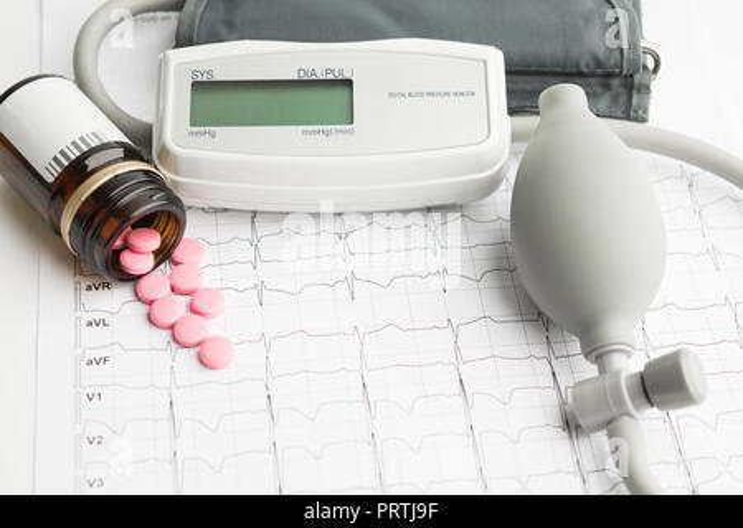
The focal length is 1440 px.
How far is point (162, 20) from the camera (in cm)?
59.1
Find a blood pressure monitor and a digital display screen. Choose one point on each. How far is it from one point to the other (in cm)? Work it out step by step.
Blood pressure monitor: pixel (332, 122), depth ≈ 53.5 cm
Digital display screen: pixel (271, 103), depth ≈ 53.8 cm
Difference across the image ≈ 2.4 cm
Depth difference = 53.8 - 53.5 = 0.3 cm
Straight-line distance = √(difference across the image² + depth difference²) = √(2.4² + 0.3²) = 2.4 cm
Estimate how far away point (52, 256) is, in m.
0.53
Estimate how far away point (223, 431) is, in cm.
49.3
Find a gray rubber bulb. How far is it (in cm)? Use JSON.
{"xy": [585, 226], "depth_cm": 49.6}
